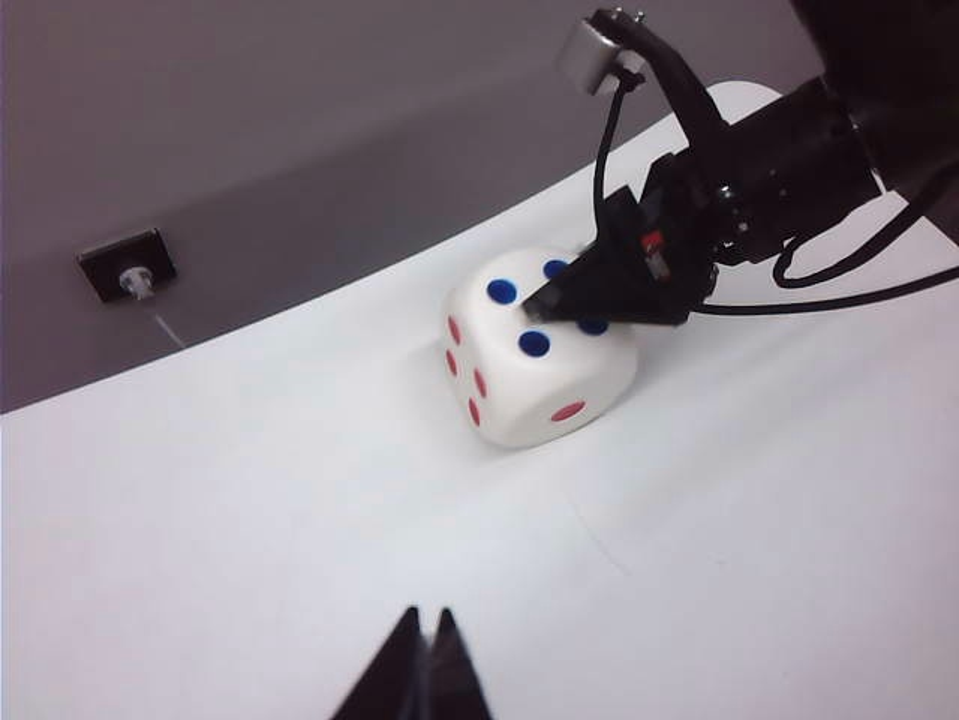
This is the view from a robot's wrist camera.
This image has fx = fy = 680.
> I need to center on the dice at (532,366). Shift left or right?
Right, that's it.
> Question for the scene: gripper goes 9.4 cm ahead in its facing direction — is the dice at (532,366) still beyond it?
Yep.
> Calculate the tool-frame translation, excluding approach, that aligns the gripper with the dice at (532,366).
Go 2.7 cm right and 8.6 cm down.
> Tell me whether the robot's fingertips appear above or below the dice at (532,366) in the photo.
The robot's fingertips appear below the dice at (532,366) in the photo.
